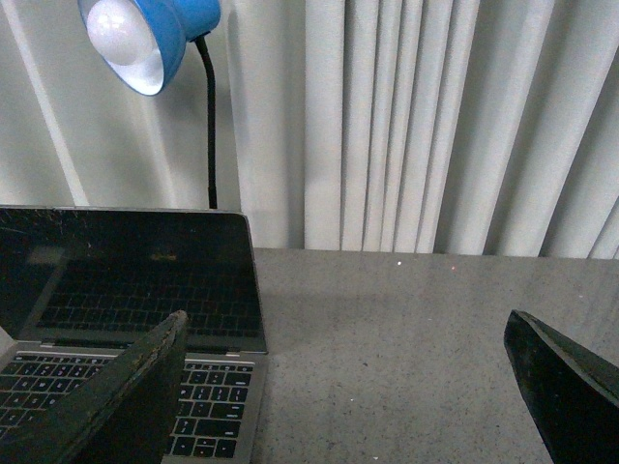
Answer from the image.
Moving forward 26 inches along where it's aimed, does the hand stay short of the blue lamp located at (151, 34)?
no

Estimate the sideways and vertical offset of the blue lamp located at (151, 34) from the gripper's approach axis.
6.1 inches to the left, then 2.2 inches up

